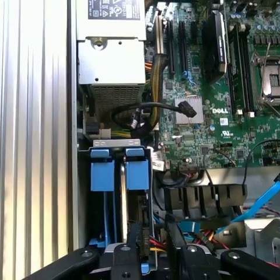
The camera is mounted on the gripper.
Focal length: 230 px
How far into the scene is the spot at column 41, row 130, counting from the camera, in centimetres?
~37.1 centimetres.

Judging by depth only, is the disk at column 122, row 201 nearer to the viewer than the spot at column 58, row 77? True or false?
True.

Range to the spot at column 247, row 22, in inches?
~16.0 inches.

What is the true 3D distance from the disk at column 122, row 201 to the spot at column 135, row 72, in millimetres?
~124 millimetres.

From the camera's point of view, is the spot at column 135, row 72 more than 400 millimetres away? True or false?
False.

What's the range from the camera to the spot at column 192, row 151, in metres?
~0.367 metres.

